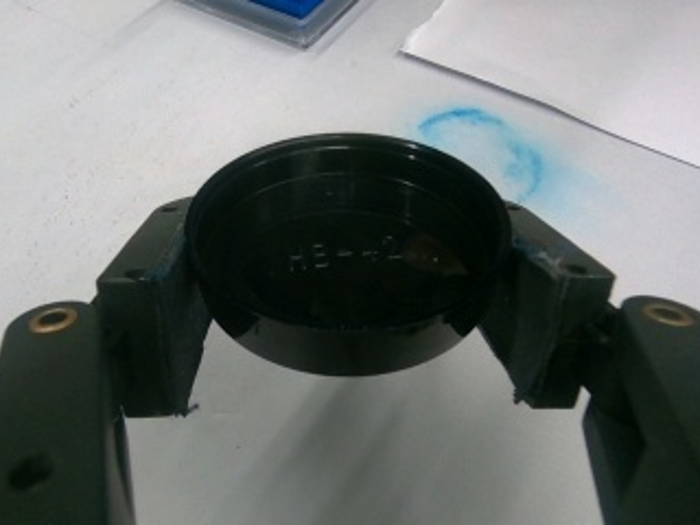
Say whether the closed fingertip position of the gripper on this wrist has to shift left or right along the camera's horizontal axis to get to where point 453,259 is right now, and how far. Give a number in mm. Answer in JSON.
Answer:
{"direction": "right", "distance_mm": 26}

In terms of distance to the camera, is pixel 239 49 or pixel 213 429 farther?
pixel 239 49

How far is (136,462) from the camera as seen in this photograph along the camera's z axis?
0.12 meters

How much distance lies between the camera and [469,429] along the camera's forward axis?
128 mm

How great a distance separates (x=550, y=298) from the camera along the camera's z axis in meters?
0.08

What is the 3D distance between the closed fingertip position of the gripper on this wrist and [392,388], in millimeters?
50

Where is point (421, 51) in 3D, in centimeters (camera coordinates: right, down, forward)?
(3.0, -8.9, 20.3)

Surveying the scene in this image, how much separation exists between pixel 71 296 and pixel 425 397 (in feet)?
0.39

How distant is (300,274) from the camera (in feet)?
0.34

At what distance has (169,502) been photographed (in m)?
0.12

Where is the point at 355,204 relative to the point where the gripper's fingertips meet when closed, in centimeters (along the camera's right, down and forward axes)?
(0.5, -0.9, 0.5)

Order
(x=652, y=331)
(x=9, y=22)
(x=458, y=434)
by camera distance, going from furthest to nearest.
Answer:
1. (x=9, y=22)
2. (x=458, y=434)
3. (x=652, y=331)

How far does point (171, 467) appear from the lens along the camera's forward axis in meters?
0.12

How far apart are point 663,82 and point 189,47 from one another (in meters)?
0.20

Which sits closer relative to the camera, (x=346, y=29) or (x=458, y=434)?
(x=458, y=434)

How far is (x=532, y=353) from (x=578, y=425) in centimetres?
5.6

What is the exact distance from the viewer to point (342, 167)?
0.11m

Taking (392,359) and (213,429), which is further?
(213,429)

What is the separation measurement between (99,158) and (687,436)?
196mm

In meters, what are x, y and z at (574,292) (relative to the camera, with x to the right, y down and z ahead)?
(0.036, 0.005, 0.079)

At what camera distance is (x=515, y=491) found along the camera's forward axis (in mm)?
121

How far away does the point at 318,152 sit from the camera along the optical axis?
0.357 ft

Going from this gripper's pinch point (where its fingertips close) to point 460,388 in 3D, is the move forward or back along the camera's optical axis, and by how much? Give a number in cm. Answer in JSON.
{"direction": "forward", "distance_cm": 2.6}

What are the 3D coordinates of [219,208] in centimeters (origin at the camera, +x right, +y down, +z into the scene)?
(-2.8, -1.2, 10.0)

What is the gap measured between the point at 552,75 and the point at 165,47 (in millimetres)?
169

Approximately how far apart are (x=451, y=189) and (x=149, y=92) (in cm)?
15.4

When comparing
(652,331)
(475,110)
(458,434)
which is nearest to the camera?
(652,331)
